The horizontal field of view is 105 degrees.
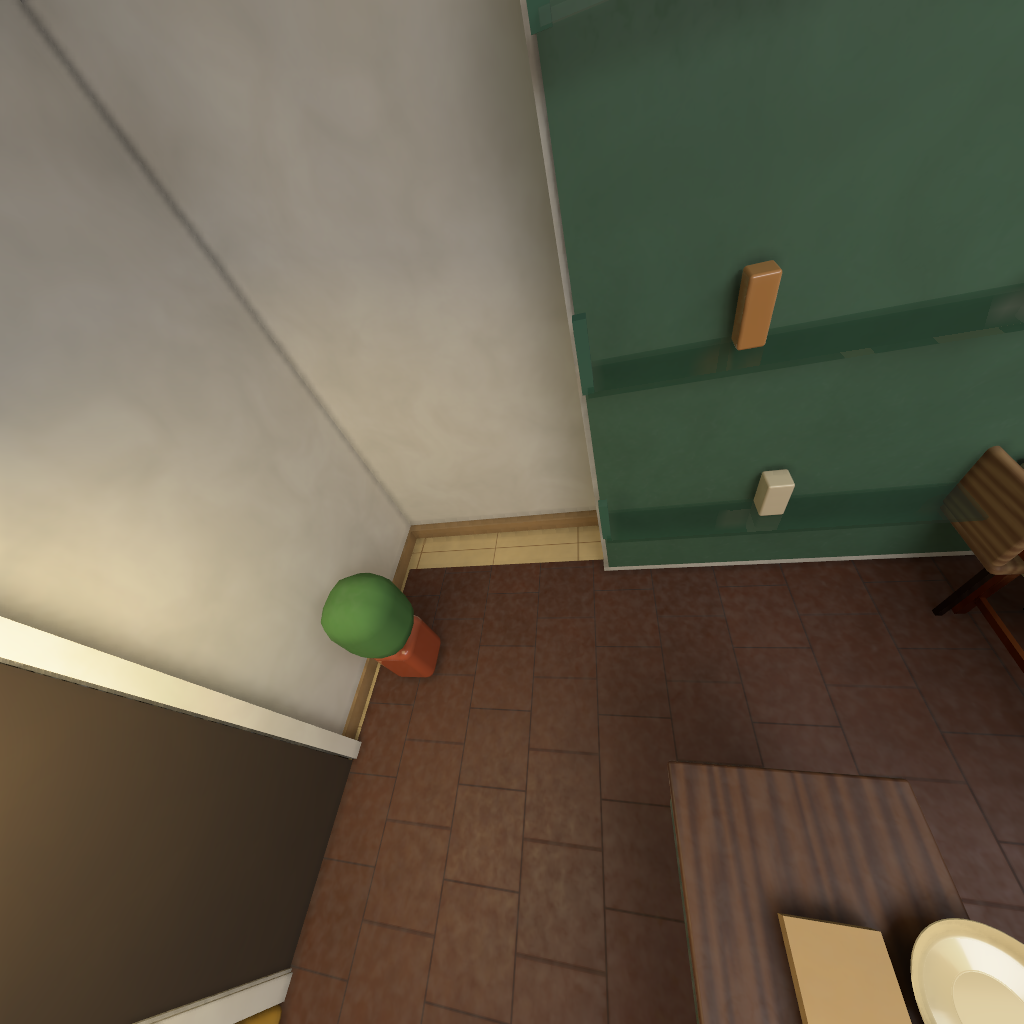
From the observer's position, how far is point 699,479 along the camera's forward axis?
1.78 m

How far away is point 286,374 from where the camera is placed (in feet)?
6.58

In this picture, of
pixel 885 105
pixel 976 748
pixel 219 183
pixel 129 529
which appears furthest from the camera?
pixel 976 748

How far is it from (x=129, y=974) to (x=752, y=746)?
2324 mm

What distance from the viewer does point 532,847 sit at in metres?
1.72

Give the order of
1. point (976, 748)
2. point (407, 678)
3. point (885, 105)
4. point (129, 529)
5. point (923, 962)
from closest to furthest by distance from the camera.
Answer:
point (923, 962) → point (885, 105) → point (129, 529) → point (976, 748) → point (407, 678)

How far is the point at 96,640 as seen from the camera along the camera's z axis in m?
1.20

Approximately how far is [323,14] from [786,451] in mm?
2111

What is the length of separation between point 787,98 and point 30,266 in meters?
2.04

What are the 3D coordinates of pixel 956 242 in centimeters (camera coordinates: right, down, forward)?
(117.6, -71.3, 102.8)

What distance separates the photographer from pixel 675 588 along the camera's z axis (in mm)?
2295

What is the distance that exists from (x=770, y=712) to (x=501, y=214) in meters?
2.41

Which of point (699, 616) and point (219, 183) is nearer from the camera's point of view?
point (219, 183)

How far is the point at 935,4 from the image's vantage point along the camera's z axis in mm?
752

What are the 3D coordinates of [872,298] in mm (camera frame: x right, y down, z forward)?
(1065, -631, 1149)

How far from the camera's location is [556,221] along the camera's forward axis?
1098mm

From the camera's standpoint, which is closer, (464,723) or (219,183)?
(219,183)

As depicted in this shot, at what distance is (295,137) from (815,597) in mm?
3020

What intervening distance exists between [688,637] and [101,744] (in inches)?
93.26

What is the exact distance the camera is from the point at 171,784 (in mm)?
1309

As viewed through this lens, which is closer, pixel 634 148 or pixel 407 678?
pixel 634 148

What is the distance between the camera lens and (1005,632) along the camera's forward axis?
5.370ft

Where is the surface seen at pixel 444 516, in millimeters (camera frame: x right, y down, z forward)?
(-510, 34, 2941)
